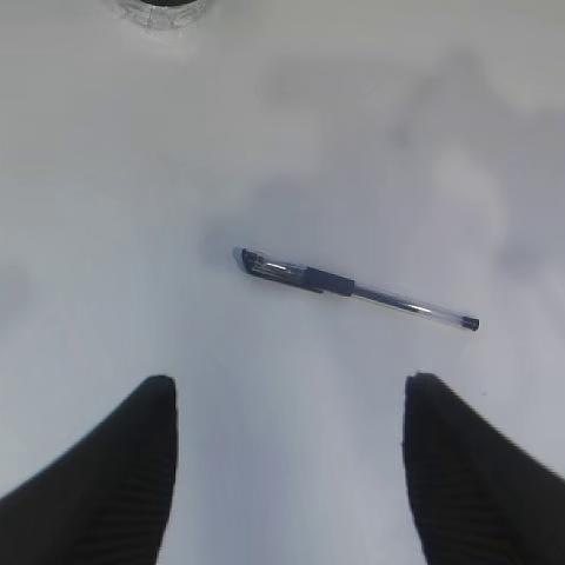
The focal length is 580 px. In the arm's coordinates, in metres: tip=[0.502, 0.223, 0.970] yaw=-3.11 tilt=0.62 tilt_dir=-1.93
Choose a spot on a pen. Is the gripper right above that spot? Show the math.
Pen: at (351, 287)
Where the gripper would land: (190, 394)
Error right in the image ≈ 0.090 m
Error up in the image ≈ 0.060 m
Image right, in the arm's axes = (cos(yaw), sin(yaw)) = (cos(-3.11), sin(-3.11)) = (-1.000, -0.032)
Image up, in the arm's axes = (-sin(yaw), cos(yaw)) = (0.032, -1.000)
Move = error right × image right + error up × image up = 0.090 × (-1.000, -0.032) + 0.060 × (0.032, -1.000) = (-0.088, -0.063) m
New position = tip + move = (0.502, 0.223) + (-0.088, -0.063) = (0.414, 0.160) m
Length of the move = √((-0.088)² + (-0.063)²) = 0.108 m
Lined up (within 0.02 m)? 0.108 ≥ 0.02, so no
